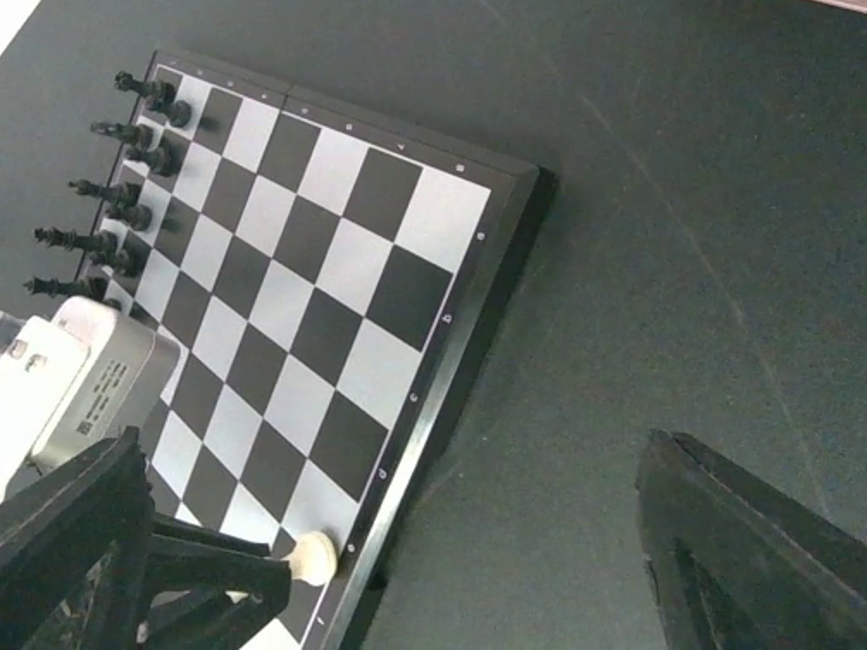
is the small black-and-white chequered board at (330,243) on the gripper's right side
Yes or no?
no
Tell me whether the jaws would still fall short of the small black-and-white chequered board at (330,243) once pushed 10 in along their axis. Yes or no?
no
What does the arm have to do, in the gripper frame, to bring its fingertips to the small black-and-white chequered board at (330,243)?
1.0 in to the left, 2.2 in down and 7.3 in forward
